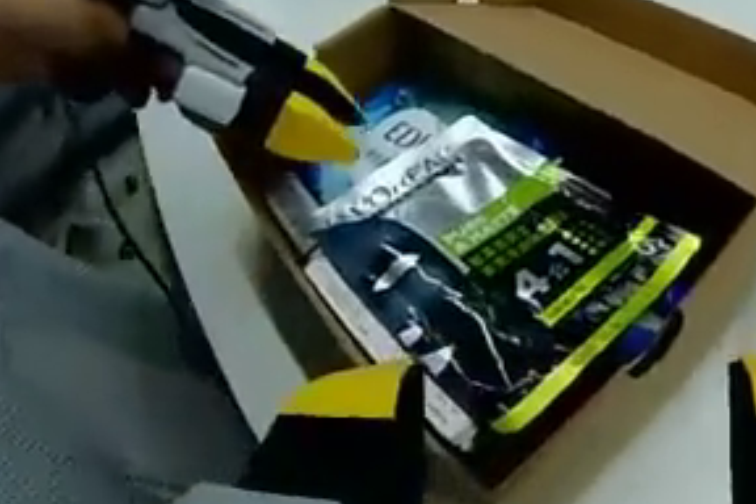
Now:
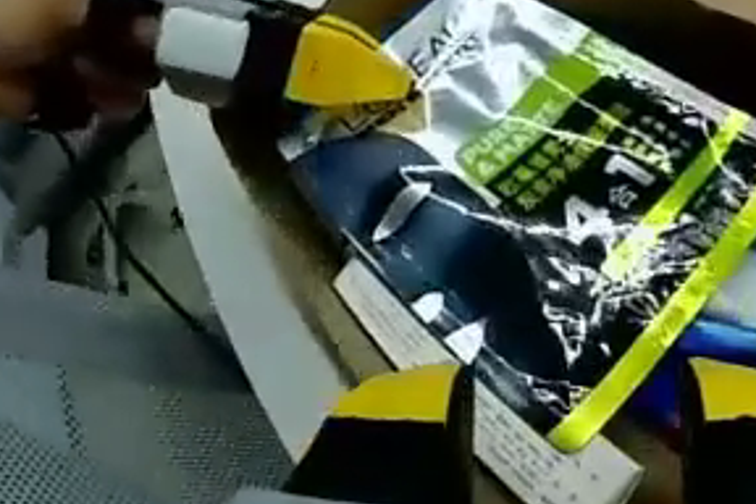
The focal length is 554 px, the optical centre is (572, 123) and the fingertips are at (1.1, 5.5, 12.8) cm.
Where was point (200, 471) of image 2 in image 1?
[172, 435]
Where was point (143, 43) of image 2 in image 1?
[165, 75]
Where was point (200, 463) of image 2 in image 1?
[172, 429]
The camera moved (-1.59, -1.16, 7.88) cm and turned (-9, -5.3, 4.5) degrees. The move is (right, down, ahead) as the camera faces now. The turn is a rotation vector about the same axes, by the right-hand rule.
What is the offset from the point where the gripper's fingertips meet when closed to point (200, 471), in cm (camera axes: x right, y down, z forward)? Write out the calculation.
Match in image 1: (172, 435)
Lens distortion: large, but it has little effect on this depth
Corrected for the turn = (172, 435) rotated by (9, 5.3, -4.5) degrees = (289, 340)
Parallax in y = 340 - 471 = -131 px
Pixels from centre = 340 - 123 = 217 px
Depth = (focal length × move down - pixels from centre × move ahead) / parallax = (554 × (-1.16) - 217 × 7.88) / (-131) = (-642.64 - 1709.96) / (-131) = -2352.6 / (-131) = 18.0 cm
Right of the camera ≈ -17.8 cm
Down from the camera ≈ 16.6 cm
Offset = (right, down, depth) - fingertips = (-17.8, 16.6, 18.0) - (1.1, 5.5, 12.8) = (-18.9, 11.1, 5.2) cm
If I closed now, would that point be between the fingertips? no
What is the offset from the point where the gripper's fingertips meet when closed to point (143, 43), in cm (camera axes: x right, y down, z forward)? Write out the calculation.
Match in image 1: (165, 75)
Lens distortion: too large to triangulate
Estimated depth ≈ 15.0 cm
Right of the camera ≈ -15.1 cm
Down from the camera ≈ -2.8 cm
Offset = (right, down, depth) - fingertips = (-15.1, -2.8, 15.0) - (1.1, 5.5, 12.8) = (-16.2, -8.3, 2.2) cm
If I closed now, would that point be between the fingertips? no
